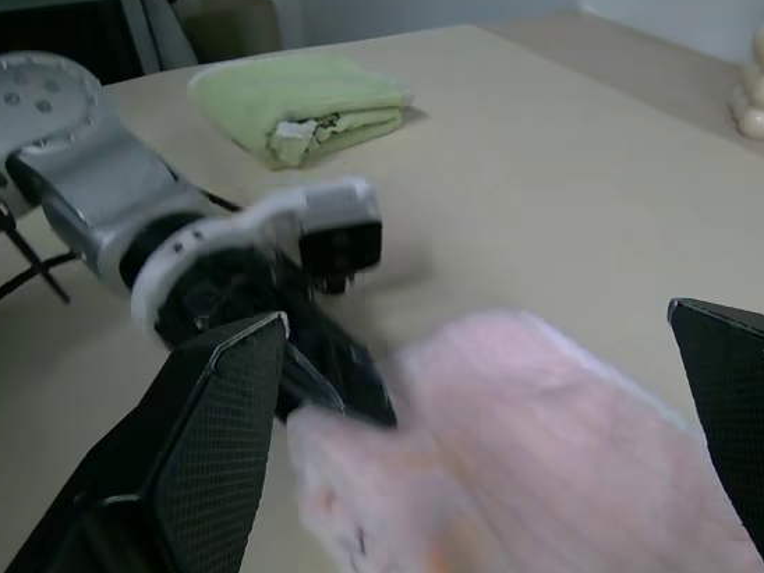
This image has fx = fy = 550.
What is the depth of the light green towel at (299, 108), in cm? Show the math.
Physical size ≈ 16.2 cm
Edges: (214, 121), (408, 93)
Size in the image = sqrt((408 - 214)^2 + (121 - 93)^2) = 196 px
Distance = focal length * physical size / size in the image = 550 * 16.2 / 196 = 45.5 cm
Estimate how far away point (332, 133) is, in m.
0.448
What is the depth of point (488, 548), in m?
0.204
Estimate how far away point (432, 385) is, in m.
0.258
